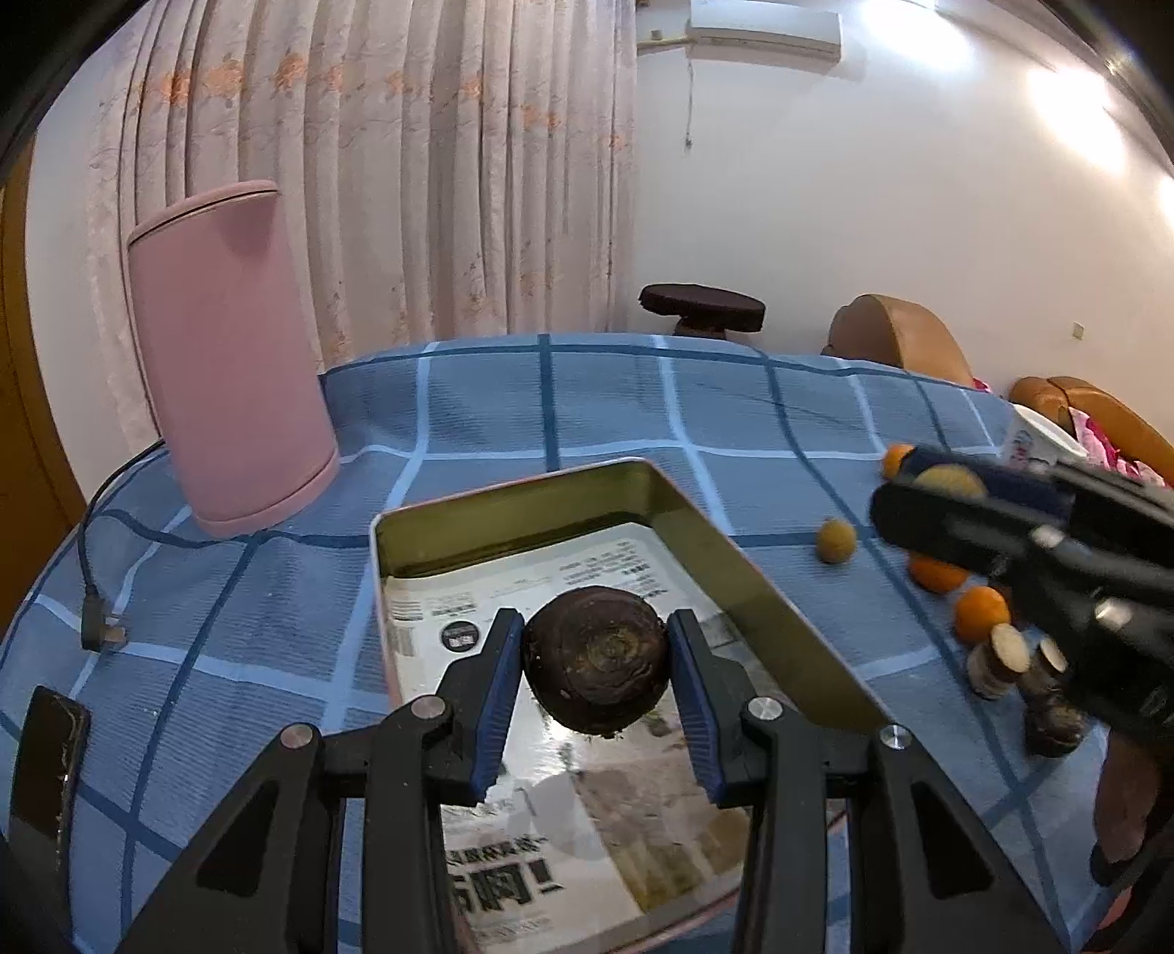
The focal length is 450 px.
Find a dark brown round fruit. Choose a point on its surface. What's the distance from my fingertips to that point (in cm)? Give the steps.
Where the fingertips would meet: at (590, 624), depth ≈ 13.1 cm
Dark brown round fruit: at (596, 672), depth ≈ 10.3 cm
Ahead = object depth − fingertip depth = 10.3 − 13.1 = -2.8 cm
Right of the fingertips ≈ 0.2 cm
Down from the fingertips ≈ 0.5 cm
Straight-line distance = √(ahead² + right² + down²) = √((-2.8)² + 0.2² + 0.5²) = 2.9 cm
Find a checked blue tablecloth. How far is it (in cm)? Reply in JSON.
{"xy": [610, 412], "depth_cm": 36.2}
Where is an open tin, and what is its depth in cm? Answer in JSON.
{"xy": [742, 580], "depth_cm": 18.7}
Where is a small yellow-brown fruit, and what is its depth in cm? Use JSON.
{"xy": [835, 540], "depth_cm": 24.2}
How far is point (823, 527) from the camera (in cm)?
25.1
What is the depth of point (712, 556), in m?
0.206
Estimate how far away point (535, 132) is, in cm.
123.8
